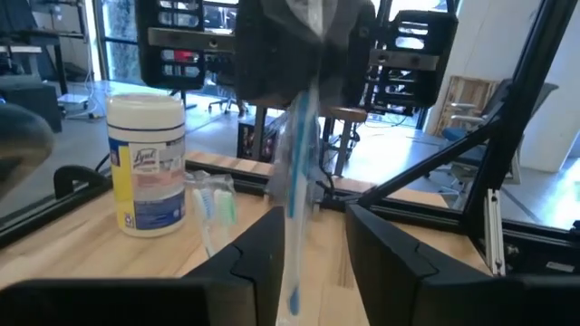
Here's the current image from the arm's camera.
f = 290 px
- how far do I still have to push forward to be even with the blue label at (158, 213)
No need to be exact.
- Roughly 31 centimeters ahead of the tips.
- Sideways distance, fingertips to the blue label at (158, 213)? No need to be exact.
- About 22 centimeters left, I think.
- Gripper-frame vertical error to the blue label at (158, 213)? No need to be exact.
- You'd move 17 centimeters down.
